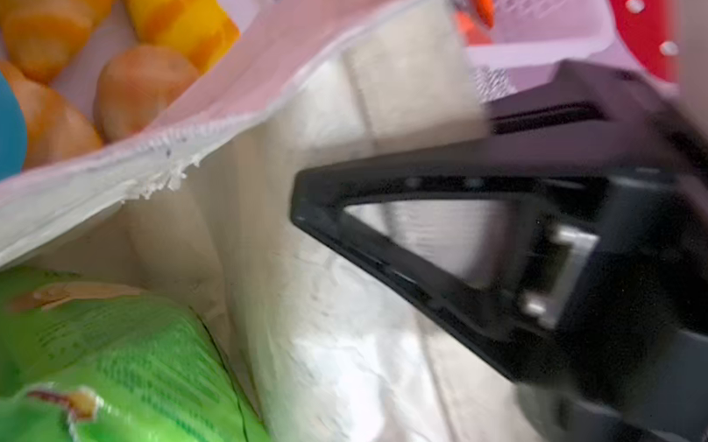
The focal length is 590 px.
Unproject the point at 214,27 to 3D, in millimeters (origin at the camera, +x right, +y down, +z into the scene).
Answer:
(-93, -116, 375)

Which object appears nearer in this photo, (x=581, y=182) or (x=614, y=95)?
(x=581, y=182)

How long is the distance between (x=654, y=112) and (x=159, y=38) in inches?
11.94

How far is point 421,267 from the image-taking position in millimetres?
163

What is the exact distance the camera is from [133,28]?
379 mm

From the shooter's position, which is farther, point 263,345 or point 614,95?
point 263,345

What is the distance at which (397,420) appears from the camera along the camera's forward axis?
0.183 metres

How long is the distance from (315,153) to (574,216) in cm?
6.6

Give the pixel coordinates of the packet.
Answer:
(119, 437)

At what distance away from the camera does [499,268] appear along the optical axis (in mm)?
162

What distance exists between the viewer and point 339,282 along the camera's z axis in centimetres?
17.2

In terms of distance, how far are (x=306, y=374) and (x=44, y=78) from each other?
25.2 cm

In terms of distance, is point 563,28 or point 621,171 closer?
point 621,171

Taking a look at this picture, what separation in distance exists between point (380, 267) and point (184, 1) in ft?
0.901

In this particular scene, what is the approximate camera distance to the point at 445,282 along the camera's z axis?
164 millimetres

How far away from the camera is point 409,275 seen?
0.161 m

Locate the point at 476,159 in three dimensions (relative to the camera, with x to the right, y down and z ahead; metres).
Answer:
(0.028, -0.013, 0.143)

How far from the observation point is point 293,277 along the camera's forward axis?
17.2 centimetres
